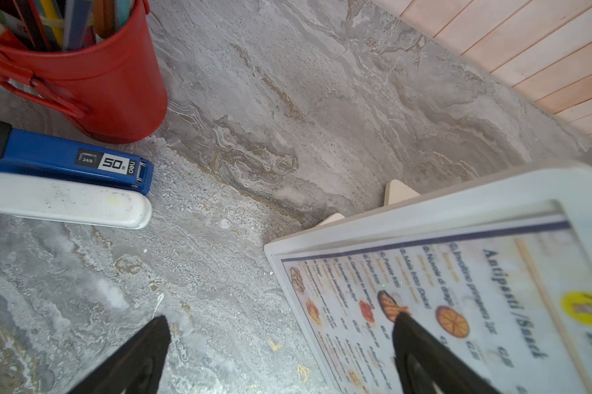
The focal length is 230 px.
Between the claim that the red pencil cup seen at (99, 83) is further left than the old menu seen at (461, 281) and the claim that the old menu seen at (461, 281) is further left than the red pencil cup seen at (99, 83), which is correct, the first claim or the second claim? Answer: the first claim
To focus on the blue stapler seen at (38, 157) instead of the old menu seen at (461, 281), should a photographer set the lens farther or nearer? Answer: farther
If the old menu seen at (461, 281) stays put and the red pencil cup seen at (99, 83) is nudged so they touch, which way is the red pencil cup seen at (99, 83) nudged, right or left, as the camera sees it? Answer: right
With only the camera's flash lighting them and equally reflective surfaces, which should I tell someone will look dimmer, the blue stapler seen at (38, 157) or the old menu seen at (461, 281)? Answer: the blue stapler
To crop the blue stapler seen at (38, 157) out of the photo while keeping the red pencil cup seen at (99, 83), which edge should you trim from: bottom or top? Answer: bottom
